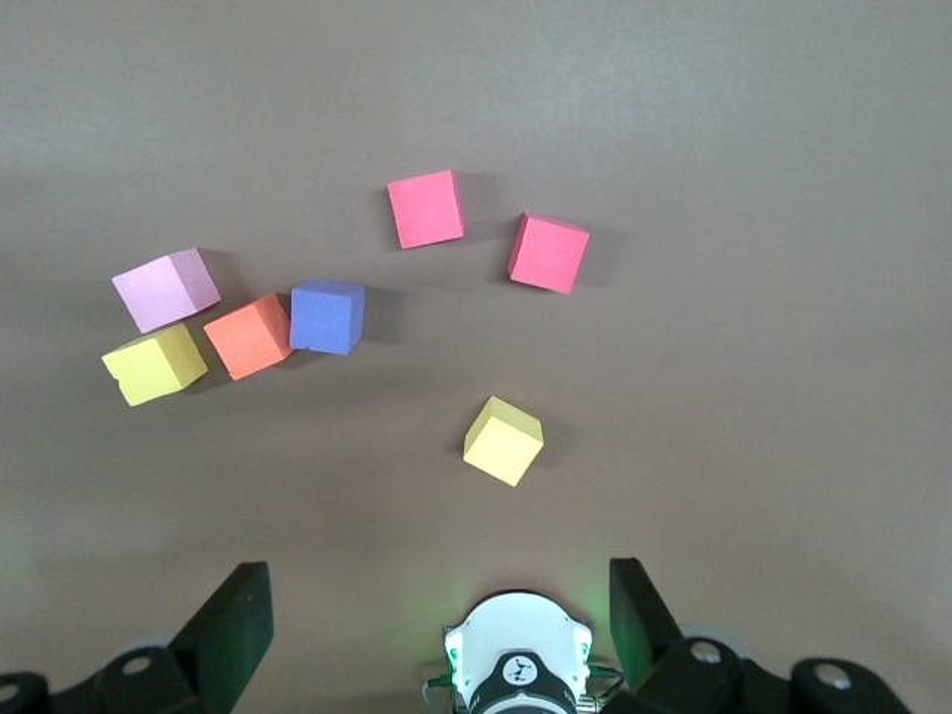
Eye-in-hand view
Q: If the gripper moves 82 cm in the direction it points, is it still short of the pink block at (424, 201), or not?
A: No
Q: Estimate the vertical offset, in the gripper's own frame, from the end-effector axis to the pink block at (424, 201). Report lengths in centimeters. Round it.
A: It's 16 cm up in the gripper's frame.
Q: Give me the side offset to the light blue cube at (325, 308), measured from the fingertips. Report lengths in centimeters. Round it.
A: I'd say 13 cm left.
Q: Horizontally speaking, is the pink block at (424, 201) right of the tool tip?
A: No
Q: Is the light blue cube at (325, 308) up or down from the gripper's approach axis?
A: Move the gripper up.
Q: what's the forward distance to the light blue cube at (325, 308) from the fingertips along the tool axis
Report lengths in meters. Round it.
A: About 0.40 m along the axis.
